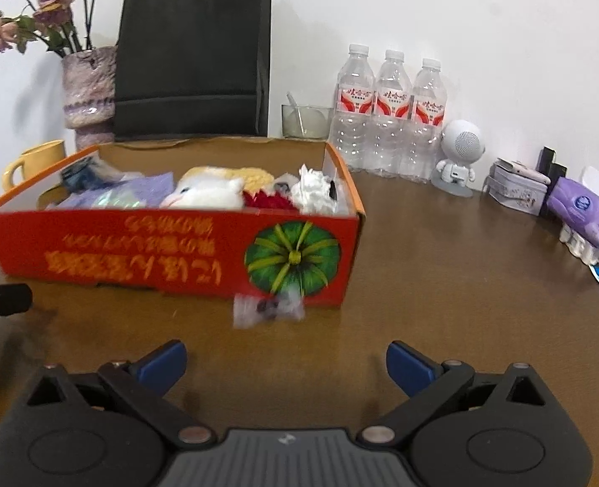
> What's the camera's distance to the red cardboard box near [162, 261]?
A: 0.067 metres
B: 0.193 metres
C: 0.114 metres
B: 0.193 metres
> At what distance from the camera does the black paper bag near [190, 58] appear?
A: 0.393 metres
B: 0.672 metres
C: 0.230 metres
D: 1.148 metres
A: 0.393 metres
> nearer the camera? point [200, 240] or point [115, 372]
A: point [200, 240]
B: point [115, 372]
B: point [115, 372]
